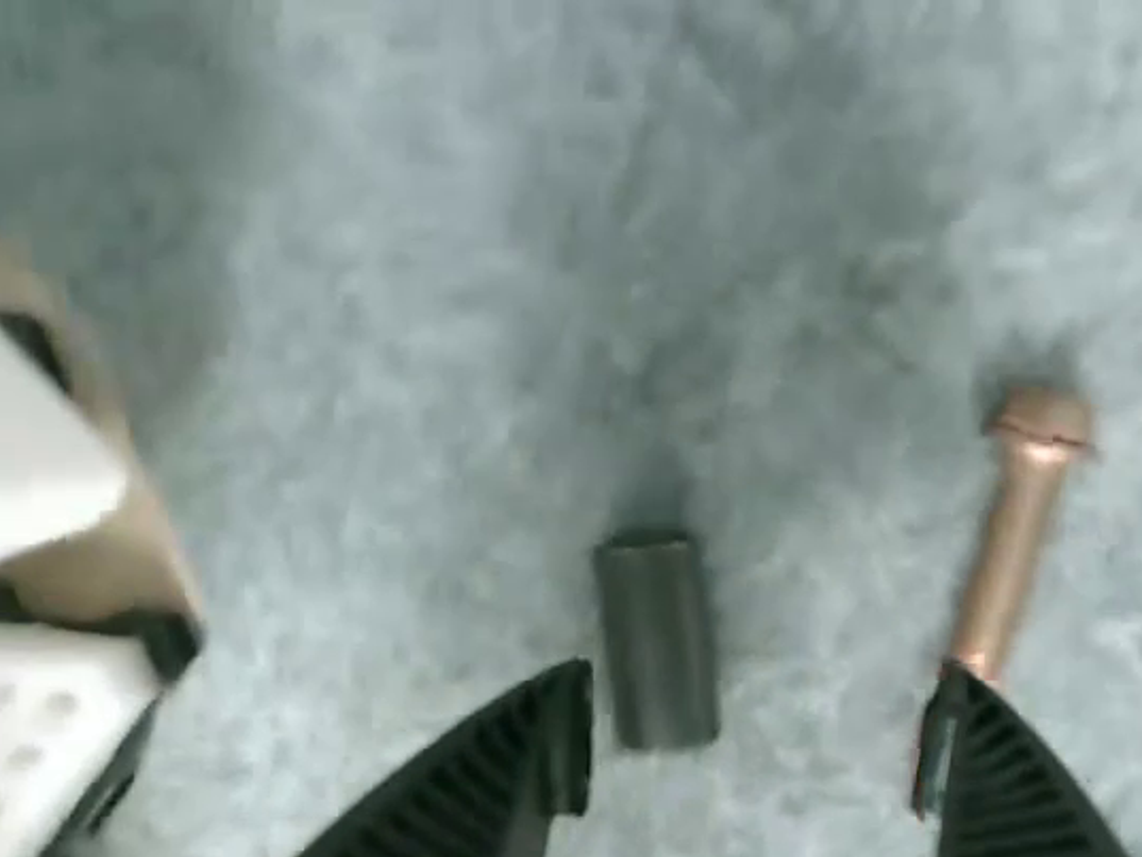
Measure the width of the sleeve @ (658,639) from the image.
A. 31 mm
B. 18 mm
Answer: B.
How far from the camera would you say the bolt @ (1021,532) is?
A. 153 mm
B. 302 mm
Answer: A.
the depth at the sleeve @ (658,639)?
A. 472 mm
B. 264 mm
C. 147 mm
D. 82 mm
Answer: C.
